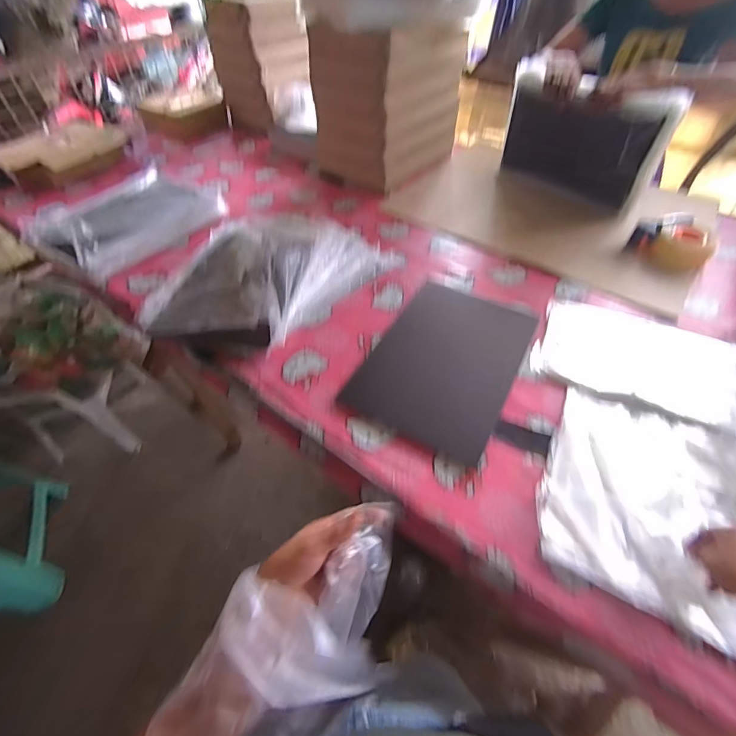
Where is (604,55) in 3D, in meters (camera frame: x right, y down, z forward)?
(0.728, -0.964, 1.174)

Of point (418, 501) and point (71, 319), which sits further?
point (71, 319)

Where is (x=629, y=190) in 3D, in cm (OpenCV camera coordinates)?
(67.9, -46.1, 99.4)

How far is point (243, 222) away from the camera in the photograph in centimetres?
101.2

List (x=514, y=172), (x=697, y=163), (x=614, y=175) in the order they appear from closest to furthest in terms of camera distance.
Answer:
(x=614, y=175)
(x=514, y=172)
(x=697, y=163)

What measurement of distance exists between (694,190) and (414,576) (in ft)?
6.068

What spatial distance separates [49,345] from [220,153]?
819mm

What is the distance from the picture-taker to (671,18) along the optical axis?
104.7 cm

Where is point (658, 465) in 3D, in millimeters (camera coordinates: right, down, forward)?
(425, 142, 568)

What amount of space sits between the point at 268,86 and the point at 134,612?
1873 mm

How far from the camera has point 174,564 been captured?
144.9cm

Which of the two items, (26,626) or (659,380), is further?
(26,626)

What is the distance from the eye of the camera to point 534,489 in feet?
1.804

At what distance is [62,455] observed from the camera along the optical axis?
1512 millimetres

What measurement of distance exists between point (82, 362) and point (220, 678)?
4.327ft

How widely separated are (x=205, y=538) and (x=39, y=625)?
1.753 ft

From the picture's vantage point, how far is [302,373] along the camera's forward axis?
70.3 cm

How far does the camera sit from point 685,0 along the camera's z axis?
102.0 cm

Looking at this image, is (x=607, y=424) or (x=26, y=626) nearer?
(x=607, y=424)

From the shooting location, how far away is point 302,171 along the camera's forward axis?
48.99 inches

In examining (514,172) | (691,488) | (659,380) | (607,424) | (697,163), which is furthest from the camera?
(697,163)

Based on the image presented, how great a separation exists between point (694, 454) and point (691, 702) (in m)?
0.319

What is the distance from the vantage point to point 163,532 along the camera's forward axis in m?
1.476
